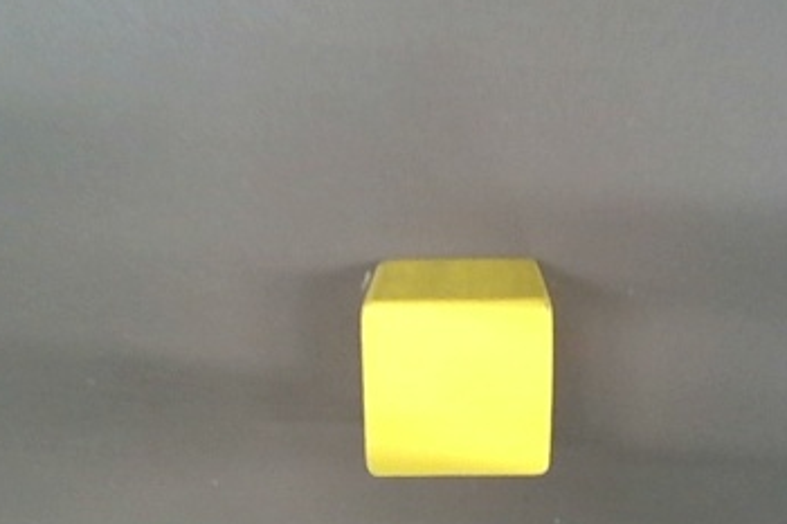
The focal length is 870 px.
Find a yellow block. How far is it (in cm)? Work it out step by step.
Location: (457, 367)
Edge pixels: (360, 366), (554, 366)
Span in pixels = 554 − 360 = 194 px
Actual span ≈ 5.0 cm
Depth = focal length × actual span / span in pixels = 870 × 5.0 / 194 = 22.4 cm
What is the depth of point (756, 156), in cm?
25.9
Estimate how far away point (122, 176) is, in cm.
26.7
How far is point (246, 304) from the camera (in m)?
0.276
